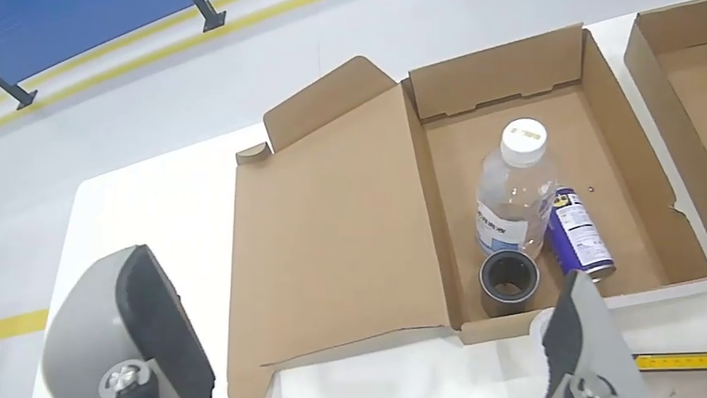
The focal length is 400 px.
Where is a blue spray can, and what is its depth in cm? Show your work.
Location: (582, 235)
Edges: (552, 248), (594, 225)
Size in the image = sqrt((594 - 552)^2 + (248 - 225)^2) = 48 px
True size: about 4.3 cm
Depth = focal length * true size / size in the image = 400 * 4.3 / 48 = 35.8 cm
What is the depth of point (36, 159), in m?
2.275
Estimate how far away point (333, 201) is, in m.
0.477
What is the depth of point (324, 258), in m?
0.453
